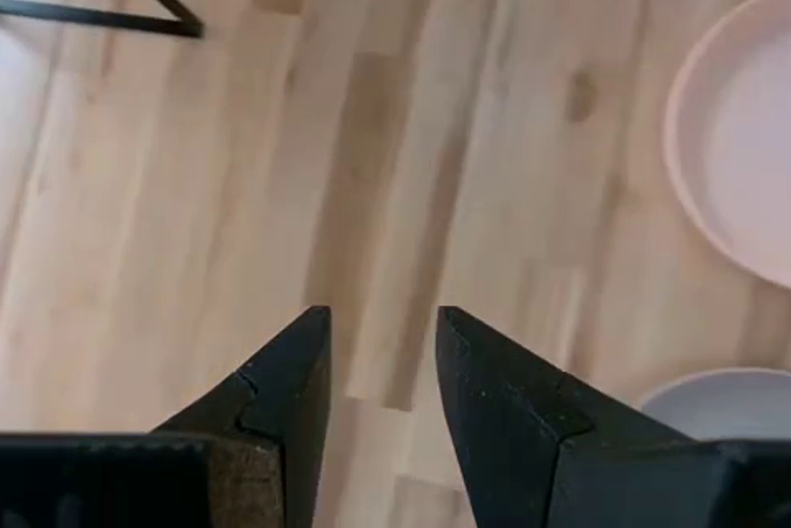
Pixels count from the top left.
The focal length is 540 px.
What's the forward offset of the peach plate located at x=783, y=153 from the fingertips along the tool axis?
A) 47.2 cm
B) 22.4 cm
B) 22.4 cm
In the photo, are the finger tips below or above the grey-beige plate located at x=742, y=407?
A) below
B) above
B) above
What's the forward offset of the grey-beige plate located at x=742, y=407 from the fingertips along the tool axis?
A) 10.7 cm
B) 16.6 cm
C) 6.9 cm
B) 16.6 cm
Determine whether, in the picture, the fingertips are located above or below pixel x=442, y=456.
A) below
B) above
B) above
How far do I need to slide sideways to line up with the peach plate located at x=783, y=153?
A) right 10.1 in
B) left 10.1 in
A) right 10.1 in
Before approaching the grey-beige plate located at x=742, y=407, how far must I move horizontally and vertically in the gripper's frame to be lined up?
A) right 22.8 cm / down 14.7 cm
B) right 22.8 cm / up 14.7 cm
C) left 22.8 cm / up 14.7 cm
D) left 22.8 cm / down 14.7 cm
A) right 22.8 cm / down 14.7 cm
